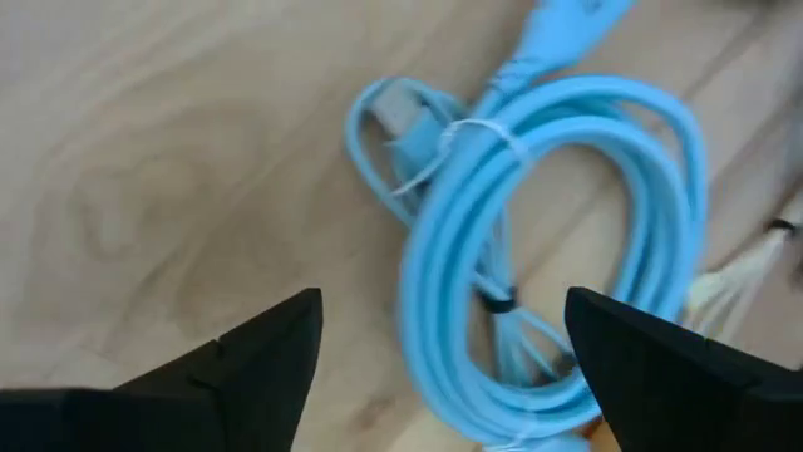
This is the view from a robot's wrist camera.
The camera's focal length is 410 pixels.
Query: I need the approach-axis distance from the fingertips to the coil at (x=552, y=251).
Result: ~5.0 cm.
Query: Is the coil at (x=552, y=251) right of the gripper or left of it?
Result: Right.
